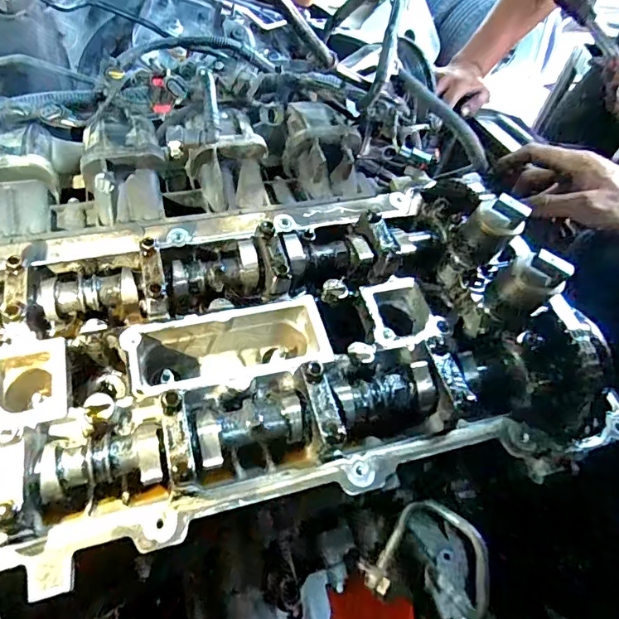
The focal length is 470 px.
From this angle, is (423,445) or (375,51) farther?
(375,51)

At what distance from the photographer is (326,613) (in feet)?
1.960

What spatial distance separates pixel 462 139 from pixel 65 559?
1.518 ft

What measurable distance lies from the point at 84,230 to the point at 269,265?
157 mm

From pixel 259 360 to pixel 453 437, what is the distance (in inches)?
6.24

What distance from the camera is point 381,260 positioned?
402mm

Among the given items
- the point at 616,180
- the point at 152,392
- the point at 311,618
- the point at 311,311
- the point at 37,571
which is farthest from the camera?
the point at 311,618

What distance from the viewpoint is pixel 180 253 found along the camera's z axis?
0.383 meters

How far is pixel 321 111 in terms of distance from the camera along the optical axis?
1.485 ft

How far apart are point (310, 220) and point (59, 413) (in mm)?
253

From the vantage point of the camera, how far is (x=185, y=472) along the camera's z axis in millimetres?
281

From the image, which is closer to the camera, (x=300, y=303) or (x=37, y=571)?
(x=37, y=571)

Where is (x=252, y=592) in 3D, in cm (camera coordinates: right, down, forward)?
(-6.7, 29.9, 55.7)

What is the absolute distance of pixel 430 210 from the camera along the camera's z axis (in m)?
0.440

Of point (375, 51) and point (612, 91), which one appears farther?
point (612, 91)

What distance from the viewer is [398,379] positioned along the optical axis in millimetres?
356

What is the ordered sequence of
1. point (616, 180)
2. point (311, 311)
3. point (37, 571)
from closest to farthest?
point (37, 571) < point (311, 311) < point (616, 180)

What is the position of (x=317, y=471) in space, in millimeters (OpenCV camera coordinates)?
(3, 101, 326)

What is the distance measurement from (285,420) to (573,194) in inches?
13.41

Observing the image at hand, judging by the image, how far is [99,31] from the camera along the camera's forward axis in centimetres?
63.9

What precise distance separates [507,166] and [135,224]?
0.370 m

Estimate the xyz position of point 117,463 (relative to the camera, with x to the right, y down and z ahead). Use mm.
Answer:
(-119, 93, 292)

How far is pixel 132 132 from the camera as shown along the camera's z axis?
0.384 m
